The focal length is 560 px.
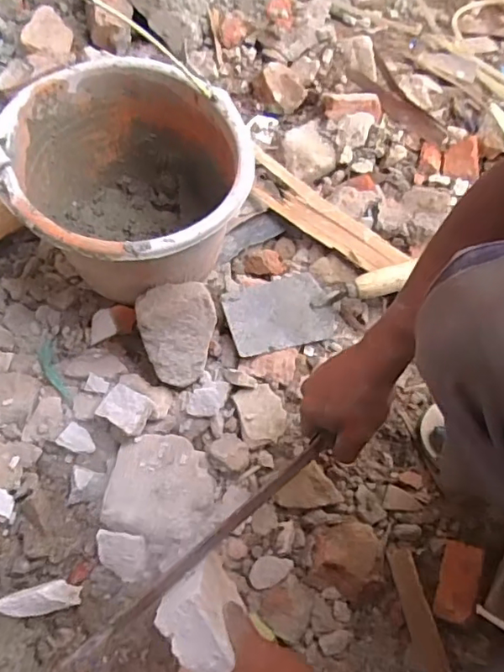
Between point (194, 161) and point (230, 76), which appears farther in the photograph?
point (230, 76)

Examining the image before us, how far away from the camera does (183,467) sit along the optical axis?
1.974ft

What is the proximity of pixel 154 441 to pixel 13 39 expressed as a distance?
691 mm

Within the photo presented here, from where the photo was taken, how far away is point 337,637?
1.902 ft

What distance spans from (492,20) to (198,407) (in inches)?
37.56

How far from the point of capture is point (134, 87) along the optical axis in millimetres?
648

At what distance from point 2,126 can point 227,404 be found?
385 mm

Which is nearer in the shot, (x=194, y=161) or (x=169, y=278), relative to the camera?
(x=169, y=278)

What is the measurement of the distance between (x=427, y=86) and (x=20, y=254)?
0.668 metres

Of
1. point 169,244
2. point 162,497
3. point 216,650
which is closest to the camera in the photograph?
point 216,650

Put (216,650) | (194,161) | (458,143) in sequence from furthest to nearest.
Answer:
(458,143) > (194,161) > (216,650)

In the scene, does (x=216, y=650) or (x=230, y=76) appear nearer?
(x=216, y=650)

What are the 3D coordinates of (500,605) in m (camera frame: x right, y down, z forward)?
(0.233, 0.250, 0.535)

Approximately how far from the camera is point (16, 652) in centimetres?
57.4

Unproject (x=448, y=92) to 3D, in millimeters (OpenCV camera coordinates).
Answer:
(325, -404, 889)

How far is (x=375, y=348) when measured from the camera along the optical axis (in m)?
0.490

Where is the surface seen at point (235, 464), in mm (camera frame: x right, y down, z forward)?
(-16, 135, 615)

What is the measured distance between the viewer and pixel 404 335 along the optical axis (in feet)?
1.551

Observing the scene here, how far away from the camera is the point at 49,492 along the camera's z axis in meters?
0.634

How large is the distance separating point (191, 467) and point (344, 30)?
34.26 inches

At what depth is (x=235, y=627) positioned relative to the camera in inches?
19.14

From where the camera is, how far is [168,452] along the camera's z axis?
609 millimetres

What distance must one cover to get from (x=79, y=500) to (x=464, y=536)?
41.9 centimetres
